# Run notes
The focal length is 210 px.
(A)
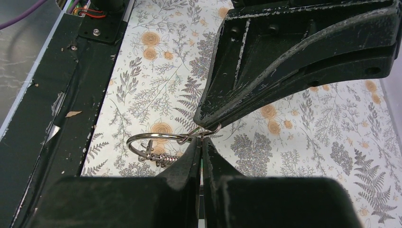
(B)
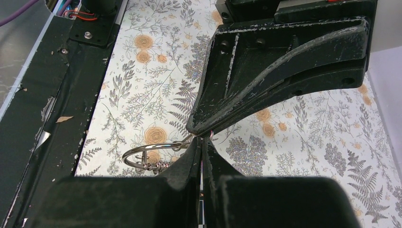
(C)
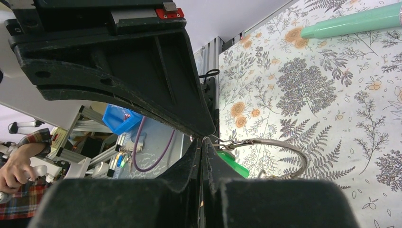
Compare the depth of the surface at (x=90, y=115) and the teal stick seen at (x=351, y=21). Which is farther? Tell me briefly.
the surface at (x=90, y=115)
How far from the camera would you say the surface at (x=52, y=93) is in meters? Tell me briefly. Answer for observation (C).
Roughly 0.135 meters from the viewpoint.
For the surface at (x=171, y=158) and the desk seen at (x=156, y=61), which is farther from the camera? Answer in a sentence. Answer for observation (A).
The desk seen at (x=156, y=61) is farther.
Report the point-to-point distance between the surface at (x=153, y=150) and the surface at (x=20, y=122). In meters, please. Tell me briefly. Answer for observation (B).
Around 0.212 meters, point to point.
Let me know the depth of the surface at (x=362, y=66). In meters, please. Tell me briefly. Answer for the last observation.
Roughly 0.335 meters from the viewpoint.
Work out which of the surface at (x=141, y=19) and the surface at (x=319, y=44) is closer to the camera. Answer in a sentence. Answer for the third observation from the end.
The closer one is the surface at (x=319, y=44).
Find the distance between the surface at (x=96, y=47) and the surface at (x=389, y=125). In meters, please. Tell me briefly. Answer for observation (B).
0.760 meters
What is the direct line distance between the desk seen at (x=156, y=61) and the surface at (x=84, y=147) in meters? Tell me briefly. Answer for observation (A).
Roughly 0.215 meters in a straight line.
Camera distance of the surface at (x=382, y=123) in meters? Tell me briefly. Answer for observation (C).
Somewhere near 0.279 meters.
